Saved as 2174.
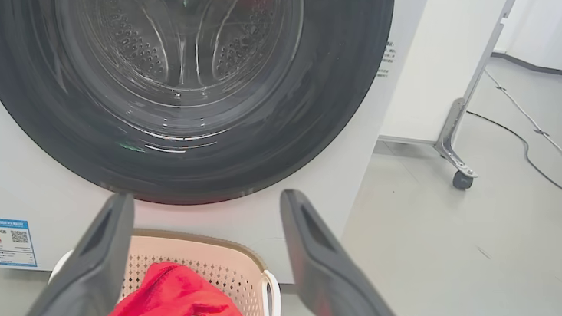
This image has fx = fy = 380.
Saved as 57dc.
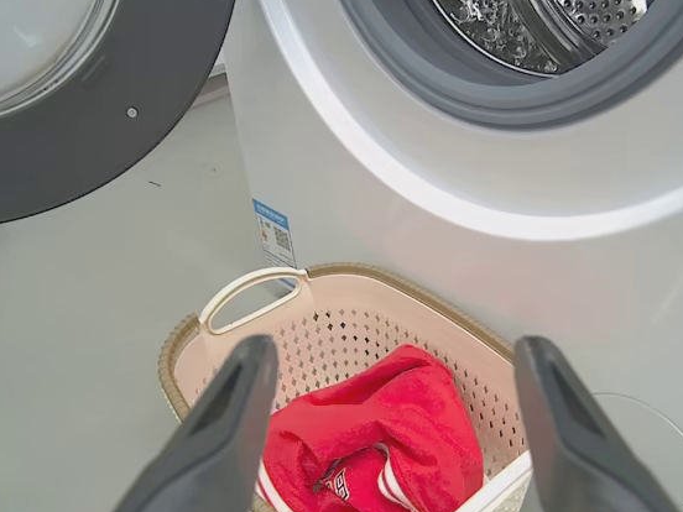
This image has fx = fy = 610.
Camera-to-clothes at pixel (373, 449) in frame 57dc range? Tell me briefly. Maybe 0.448 metres.
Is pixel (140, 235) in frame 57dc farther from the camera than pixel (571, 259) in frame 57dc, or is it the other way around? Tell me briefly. My answer is pixel (140, 235) in frame 57dc.
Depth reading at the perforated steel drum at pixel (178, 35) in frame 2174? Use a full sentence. The perforated steel drum at pixel (178, 35) in frame 2174 sits about 0.473 metres away.
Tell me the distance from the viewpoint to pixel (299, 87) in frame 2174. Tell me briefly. Roughly 0.474 metres.
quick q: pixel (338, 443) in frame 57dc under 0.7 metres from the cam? Yes.
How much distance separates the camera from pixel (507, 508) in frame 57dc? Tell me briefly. Its depth is about 0.393 metres.
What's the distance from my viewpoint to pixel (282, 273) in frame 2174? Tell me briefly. 0.669 metres or so.
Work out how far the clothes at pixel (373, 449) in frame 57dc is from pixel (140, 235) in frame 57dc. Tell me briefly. approx 0.667 metres
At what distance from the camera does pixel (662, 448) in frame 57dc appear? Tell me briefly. The depth is 0.434 metres.
